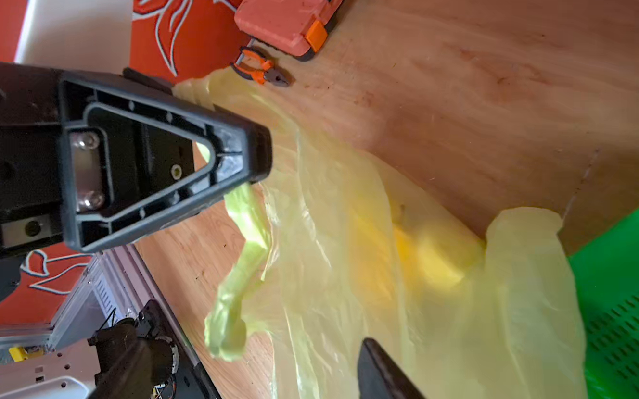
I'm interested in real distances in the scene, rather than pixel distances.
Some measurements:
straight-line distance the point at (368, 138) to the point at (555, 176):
21.0 centimetres
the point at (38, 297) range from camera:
62.0 centimetres
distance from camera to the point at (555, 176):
40.7 centimetres
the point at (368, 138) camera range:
49.6 centimetres
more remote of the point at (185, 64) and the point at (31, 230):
the point at (185, 64)
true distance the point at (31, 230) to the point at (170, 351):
46.6 centimetres
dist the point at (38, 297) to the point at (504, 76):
92.7 centimetres
